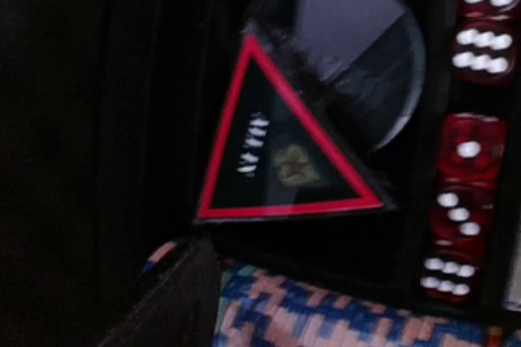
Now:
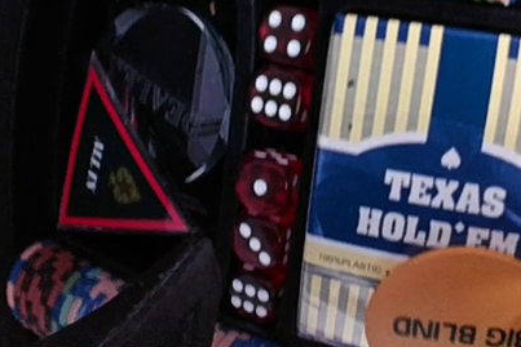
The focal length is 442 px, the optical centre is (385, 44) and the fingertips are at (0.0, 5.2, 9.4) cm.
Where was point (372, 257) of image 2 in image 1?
out of view
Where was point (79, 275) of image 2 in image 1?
[230, 274]
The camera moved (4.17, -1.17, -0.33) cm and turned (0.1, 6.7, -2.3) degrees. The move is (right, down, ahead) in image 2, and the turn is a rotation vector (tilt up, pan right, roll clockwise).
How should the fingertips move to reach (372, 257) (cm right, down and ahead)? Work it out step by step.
Match in image 1: out of view, so can't triangulate
Depth by eye ≈ 10.0 cm
Right of the camera ≈ -0.3 cm
Down from the camera ≈ 5.3 cm
From the fingertips = (right, down, depth) - fingertips = (-0.3, 5.3, 10.0) - (0.0, 5.2, 9.4) = (-0.3, 0.1, 0.6) cm
Between the fingers? maybe
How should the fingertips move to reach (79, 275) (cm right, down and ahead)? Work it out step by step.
Match in image 1: (230, 274)
Lens distortion: too large to triangulate
Depth by eye ≈ 10.9 cm
Right of the camera ≈ -10.3 cm
Down from the camera ≈ 7.7 cm
From the fingertips = (right, down, depth) - fingertips = (-10.3, 7.7, 10.9) - (0.0, 5.2, 9.4) = (-10.3, 2.5, 1.5) cm
Between the fingers? no
